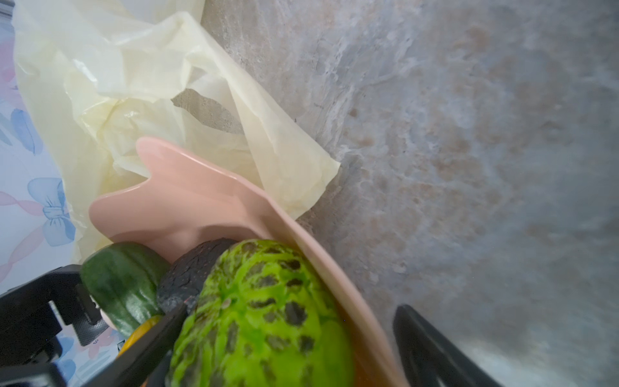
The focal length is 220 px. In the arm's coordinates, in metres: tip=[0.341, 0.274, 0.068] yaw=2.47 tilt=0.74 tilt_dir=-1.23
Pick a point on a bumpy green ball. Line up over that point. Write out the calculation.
Bumpy green ball: at (265, 333)
Going straight down, the gripper lands at: (348, 273)
Offset right in the picture ≈ 0.009 m, ignoring height (the point only appears left of the landing spot because of the viewpoint)
Offset up in the picture ≈ 0.014 m, ignoring height (the point only appears below the landing spot because of the viewpoint)
Picture right, in the arm's axes = (cos(yaw), sin(yaw)) = (cos(2.47), sin(2.47)) = (-0.783, 0.622)
Picture up, in the arm's axes = (-sin(yaw), cos(yaw)) = (-0.622, -0.783)
Move = offset right * picture right + offset up * picture up = 0.009 * (-0.783, 0.622) + 0.014 * (-0.622, -0.783) = (-0.016, -0.005) m
New position = tip + move = (0.341, 0.274) + (-0.016, -0.005) = (0.325, 0.269) m
Distance to move = sqrt((-0.016)^2 + (-0.005)^2) = 0.017 m
Already lined up (within 0.02 m)? 0.017 < 0.02, so yes
